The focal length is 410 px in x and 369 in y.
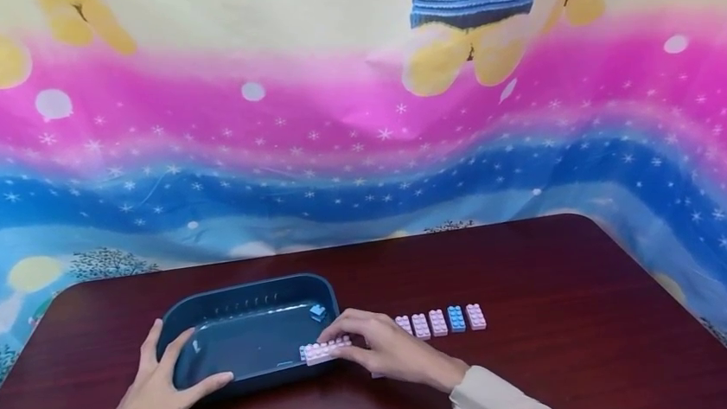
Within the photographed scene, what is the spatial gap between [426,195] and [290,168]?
0.242 metres

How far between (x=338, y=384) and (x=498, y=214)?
1.505 feet

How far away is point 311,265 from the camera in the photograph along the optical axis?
740 mm

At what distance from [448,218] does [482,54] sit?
38.2 centimetres

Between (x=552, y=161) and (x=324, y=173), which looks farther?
(x=552, y=161)

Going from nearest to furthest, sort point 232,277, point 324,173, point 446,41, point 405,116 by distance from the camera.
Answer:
point 446,41
point 405,116
point 324,173
point 232,277

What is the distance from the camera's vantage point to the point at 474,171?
2.346ft

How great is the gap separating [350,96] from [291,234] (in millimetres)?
327

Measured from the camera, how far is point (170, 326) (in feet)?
1.854

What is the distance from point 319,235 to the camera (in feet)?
2.429

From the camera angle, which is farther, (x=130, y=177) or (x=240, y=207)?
(x=240, y=207)

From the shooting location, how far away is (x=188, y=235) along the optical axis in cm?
68.0

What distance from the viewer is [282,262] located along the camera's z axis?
0.765 m

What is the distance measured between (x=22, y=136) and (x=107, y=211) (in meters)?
0.152

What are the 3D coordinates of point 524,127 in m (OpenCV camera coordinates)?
(0.267, -0.141, 0.669)

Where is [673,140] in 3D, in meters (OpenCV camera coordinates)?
(0.488, -0.112, 0.637)

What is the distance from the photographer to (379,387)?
0.549 meters

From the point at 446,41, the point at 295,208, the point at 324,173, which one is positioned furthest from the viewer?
the point at 295,208

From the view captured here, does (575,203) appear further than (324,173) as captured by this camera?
Yes

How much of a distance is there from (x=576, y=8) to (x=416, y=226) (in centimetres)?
45.9

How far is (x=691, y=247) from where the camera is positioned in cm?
61.0

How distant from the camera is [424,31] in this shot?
46.7 cm

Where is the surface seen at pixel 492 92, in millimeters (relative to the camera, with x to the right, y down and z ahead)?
(175, -171, 550)
